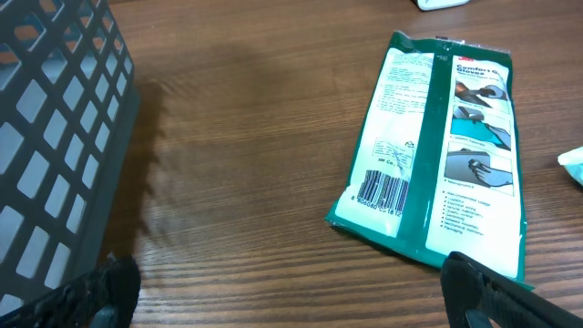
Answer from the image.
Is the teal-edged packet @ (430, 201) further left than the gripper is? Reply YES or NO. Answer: NO
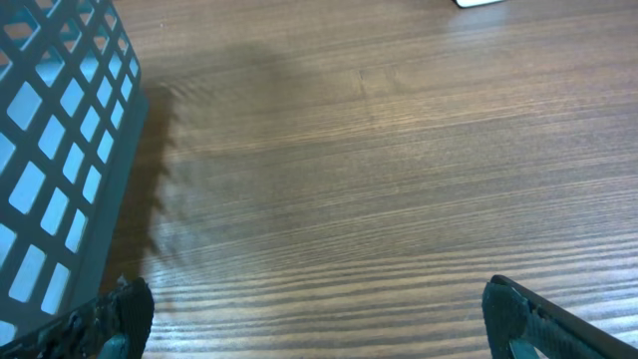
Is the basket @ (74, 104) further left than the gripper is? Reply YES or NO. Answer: YES
